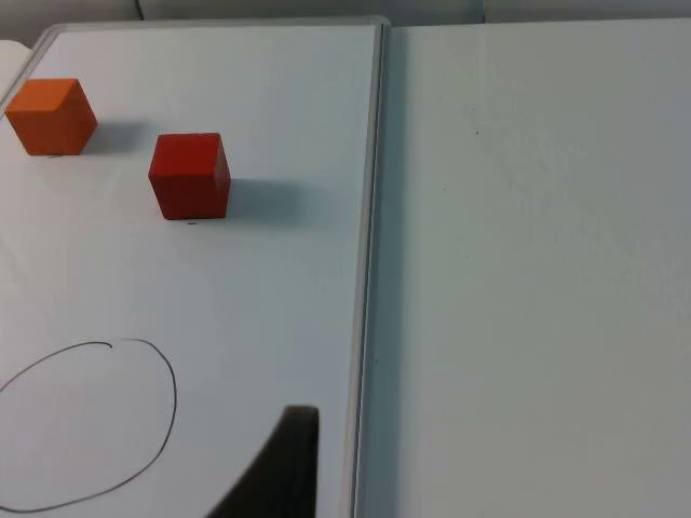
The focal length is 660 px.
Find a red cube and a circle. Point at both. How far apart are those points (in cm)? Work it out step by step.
Red cube: at (191, 175), depth ≈ 50.4 cm
Circle: at (81, 427), depth ≈ 42.8 cm
Offset in the image plane ≈ 18.3 cm
Depth offset = 50.4 − 42.8 = 7.6 cm
Straight-line distance = √(offset in the image plane² + depth offset²) = √(18.3² + 7.6²) = 19.8 cm
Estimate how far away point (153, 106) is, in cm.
65.5
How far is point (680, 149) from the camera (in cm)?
56.6
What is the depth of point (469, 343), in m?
0.453
